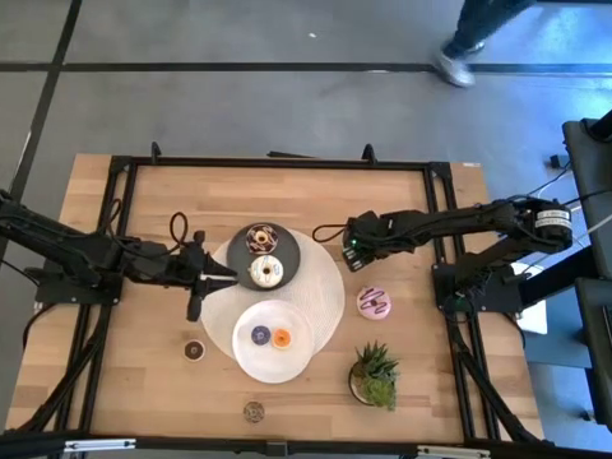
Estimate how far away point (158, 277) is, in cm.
77.7
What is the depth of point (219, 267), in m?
0.834
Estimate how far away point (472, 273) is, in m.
0.889
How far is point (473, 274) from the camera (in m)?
0.891
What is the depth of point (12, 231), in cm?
71.0
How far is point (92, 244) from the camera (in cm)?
75.2
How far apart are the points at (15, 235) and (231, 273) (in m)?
0.425
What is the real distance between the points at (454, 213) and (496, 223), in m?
0.081
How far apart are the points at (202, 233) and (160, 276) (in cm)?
12.3
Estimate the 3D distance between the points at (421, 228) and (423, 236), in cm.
2.0
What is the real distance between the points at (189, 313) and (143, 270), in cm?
12.5
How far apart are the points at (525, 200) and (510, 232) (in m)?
0.062
